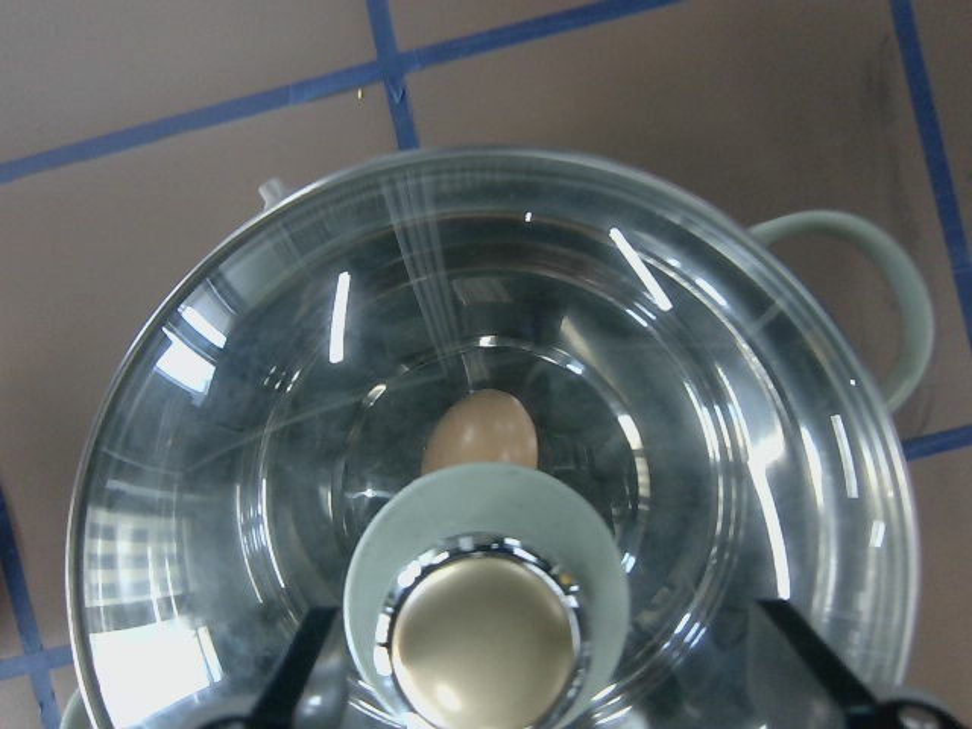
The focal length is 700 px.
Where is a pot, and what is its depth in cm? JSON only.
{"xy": [700, 406], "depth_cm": 25.0}
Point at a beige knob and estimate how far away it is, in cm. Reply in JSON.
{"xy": [483, 652], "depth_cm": 14.6}
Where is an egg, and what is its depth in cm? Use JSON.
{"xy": [488, 429], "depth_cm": 26.4}
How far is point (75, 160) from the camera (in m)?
0.338
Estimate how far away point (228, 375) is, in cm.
23.0
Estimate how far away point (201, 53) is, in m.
0.336
